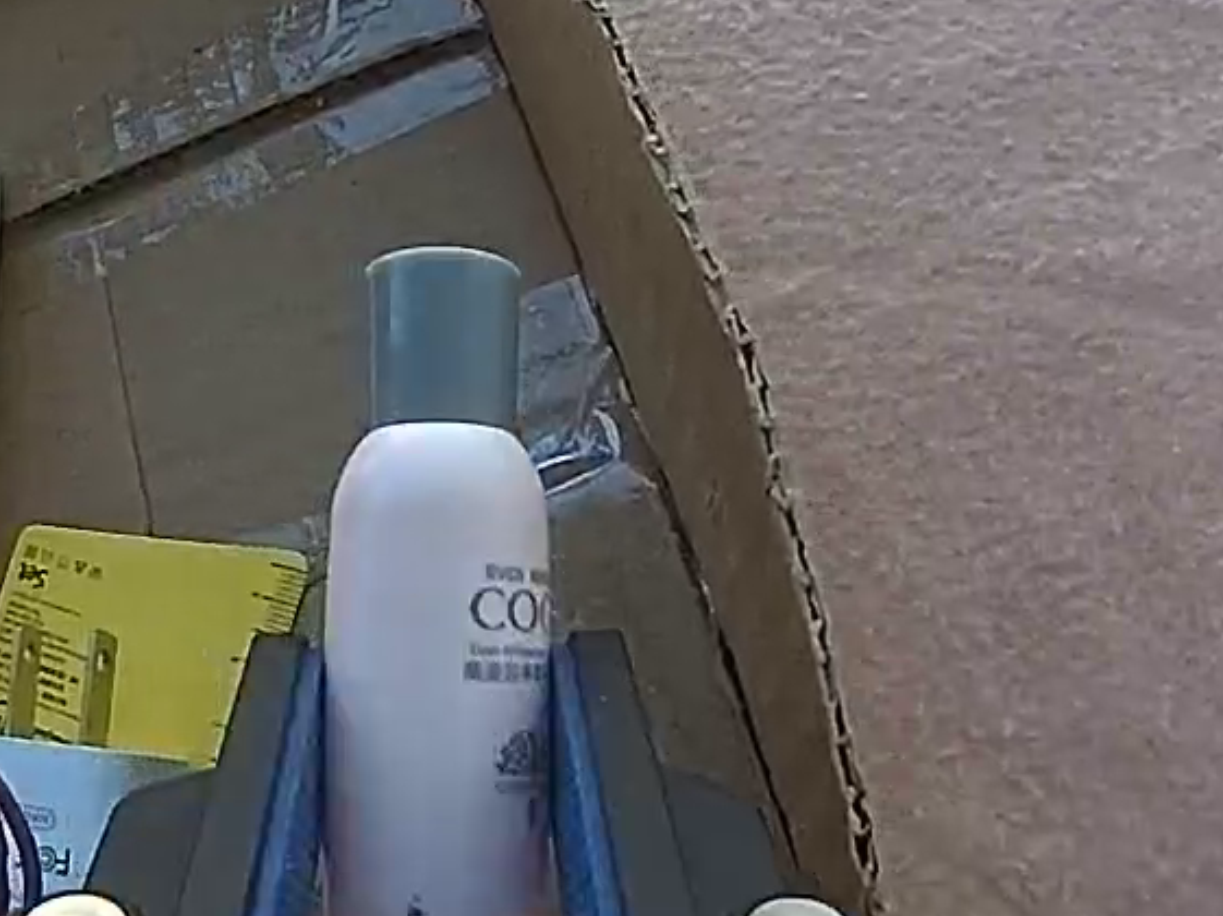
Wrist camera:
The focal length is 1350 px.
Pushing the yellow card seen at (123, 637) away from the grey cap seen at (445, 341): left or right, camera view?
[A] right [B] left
B
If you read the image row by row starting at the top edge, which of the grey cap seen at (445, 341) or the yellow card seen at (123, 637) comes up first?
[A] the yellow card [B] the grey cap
B
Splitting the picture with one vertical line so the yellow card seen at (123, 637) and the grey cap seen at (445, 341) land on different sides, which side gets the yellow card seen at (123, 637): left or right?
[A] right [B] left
B
